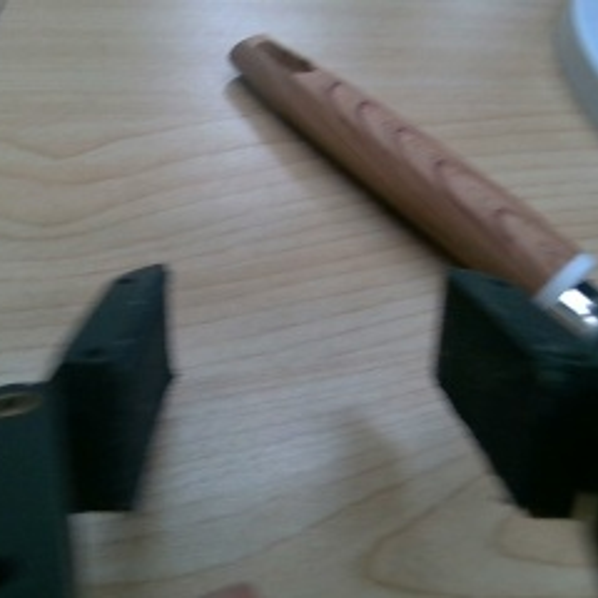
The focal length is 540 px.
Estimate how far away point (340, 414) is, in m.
0.119
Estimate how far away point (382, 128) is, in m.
0.149
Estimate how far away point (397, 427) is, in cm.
11.9
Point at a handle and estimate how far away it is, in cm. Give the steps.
Pixel: (454, 205)
Edge pixels: (384, 197), (428, 136)
Size in the image = √((428 - 384)² + (197 - 136)²) = 75 px
True size ≈ 2.0 cm
Depth = focal length × true size / size in the image = 540 × 2.0 / 75 = 14.4 cm
